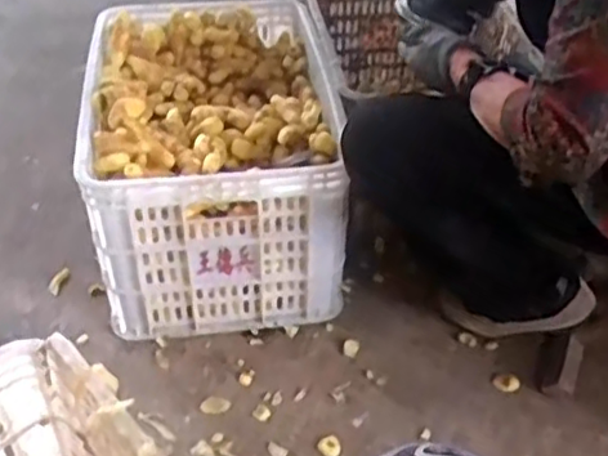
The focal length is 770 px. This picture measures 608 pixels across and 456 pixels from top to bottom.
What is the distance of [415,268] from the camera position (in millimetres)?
1189

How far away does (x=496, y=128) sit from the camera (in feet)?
2.748

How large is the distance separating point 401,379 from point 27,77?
3.387 feet

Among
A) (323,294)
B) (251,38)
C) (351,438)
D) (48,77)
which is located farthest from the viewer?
(48,77)

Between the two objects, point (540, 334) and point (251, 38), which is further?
point (251, 38)

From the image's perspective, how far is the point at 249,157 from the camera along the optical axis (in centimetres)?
105.9

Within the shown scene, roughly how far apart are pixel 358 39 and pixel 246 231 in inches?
20.53

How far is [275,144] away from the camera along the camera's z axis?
1.080m

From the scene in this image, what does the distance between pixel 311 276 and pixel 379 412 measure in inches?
8.17

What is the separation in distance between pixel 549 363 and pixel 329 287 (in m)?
0.321

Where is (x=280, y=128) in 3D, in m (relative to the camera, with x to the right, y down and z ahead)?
(-0.034, -0.141, 1.090)

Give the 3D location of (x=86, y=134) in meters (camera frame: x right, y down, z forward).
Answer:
(-0.283, -0.122, 1.014)

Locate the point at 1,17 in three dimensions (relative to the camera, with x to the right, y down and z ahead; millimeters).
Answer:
(-686, -479, 1765)

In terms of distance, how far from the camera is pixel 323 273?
3.567ft

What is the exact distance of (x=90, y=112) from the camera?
40.99 inches

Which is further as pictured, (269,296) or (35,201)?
(35,201)

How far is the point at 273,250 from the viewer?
3.417 feet

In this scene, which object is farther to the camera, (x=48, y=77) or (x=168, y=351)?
(x=48, y=77)

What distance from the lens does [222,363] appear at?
1087 mm

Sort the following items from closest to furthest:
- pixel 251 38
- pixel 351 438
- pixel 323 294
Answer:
pixel 351 438 < pixel 323 294 < pixel 251 38

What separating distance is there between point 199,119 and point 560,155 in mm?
520

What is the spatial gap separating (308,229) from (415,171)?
193 mm

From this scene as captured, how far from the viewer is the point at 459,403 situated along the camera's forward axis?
1035 mm
